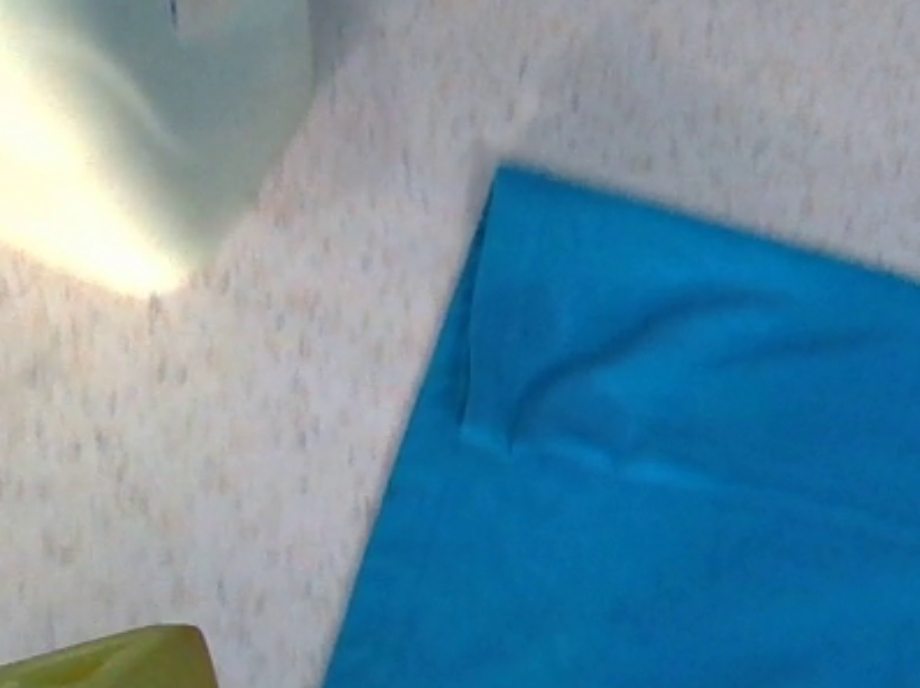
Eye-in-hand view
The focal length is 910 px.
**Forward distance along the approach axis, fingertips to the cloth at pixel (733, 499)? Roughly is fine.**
198 mm

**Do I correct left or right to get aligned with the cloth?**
Right

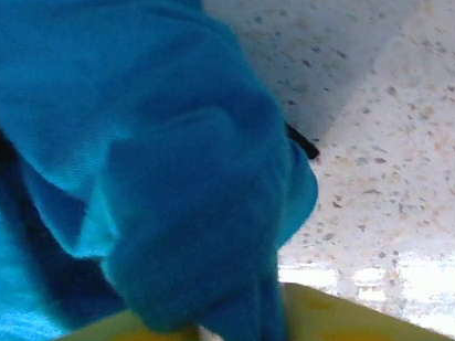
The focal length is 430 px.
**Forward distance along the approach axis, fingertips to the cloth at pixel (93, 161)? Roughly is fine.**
11 mm

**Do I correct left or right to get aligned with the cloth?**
Left

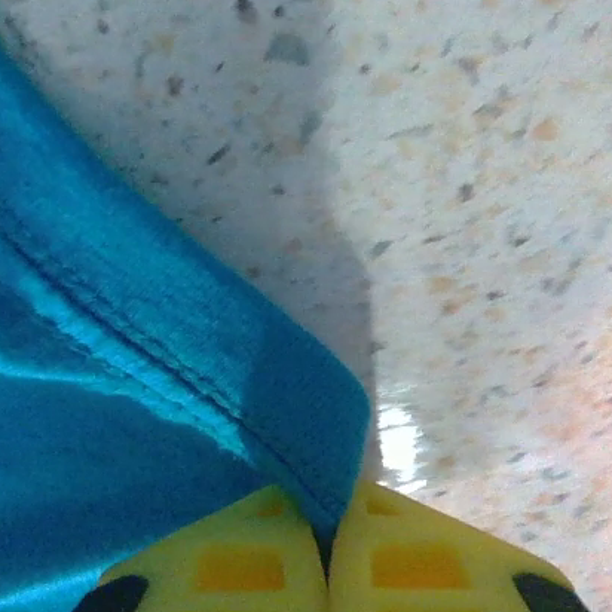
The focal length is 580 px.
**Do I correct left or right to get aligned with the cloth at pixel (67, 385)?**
Left

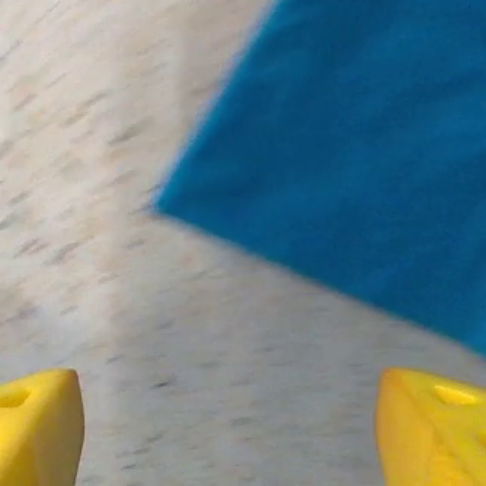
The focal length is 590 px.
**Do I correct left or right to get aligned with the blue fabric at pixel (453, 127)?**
Right

